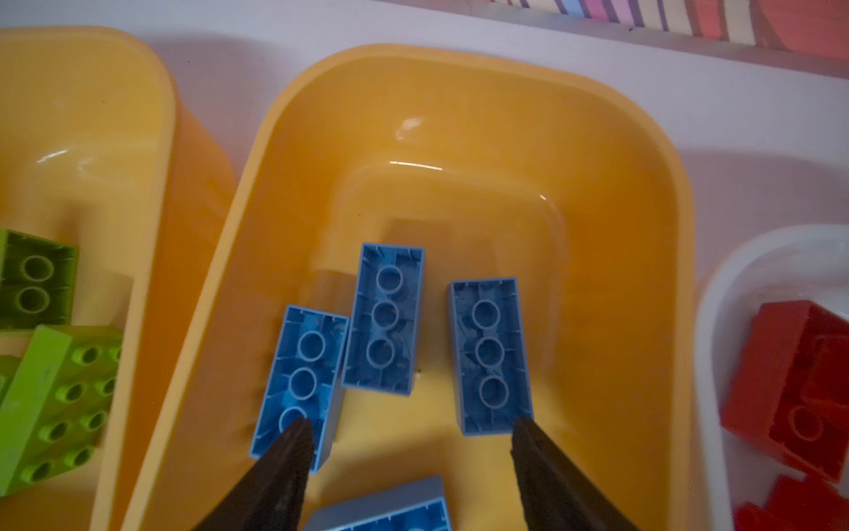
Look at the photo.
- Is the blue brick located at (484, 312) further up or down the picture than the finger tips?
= up
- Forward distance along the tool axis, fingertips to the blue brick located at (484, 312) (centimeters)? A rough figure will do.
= 6
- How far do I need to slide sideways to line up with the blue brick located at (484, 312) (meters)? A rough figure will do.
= right 0.04
